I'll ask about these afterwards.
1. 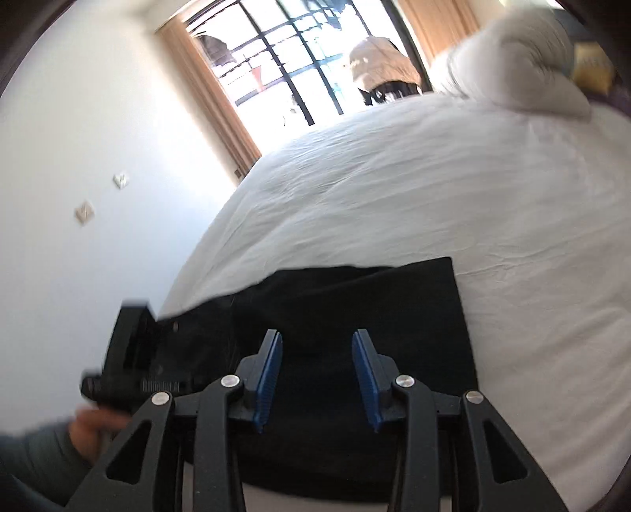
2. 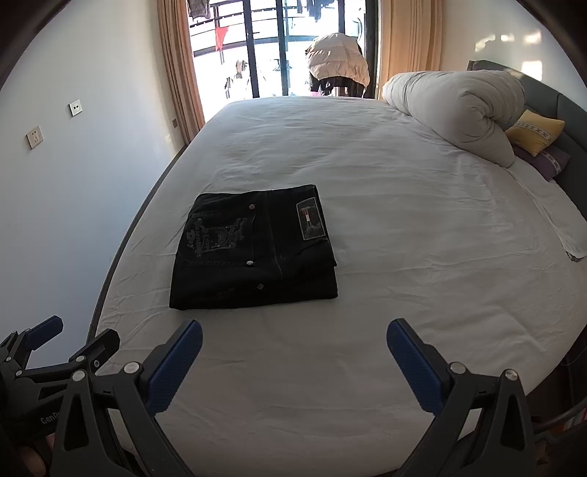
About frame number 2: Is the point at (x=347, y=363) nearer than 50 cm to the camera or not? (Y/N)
Y
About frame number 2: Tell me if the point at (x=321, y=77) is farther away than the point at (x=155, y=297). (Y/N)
Y
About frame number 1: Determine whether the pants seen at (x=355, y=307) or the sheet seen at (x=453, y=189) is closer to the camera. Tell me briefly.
It's the pants.
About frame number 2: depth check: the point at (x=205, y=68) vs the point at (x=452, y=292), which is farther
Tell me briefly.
Probably the point at (x=205, y=68).
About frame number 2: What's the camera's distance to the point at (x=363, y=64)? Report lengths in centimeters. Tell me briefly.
148.4 cm from the camera.
